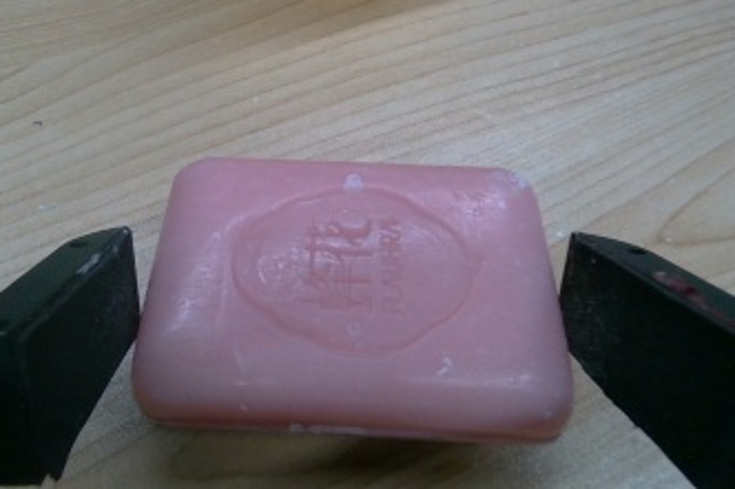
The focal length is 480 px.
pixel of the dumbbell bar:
dumbbell bar not found
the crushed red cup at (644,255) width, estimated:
not visible
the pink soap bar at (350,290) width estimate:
4.6 cm
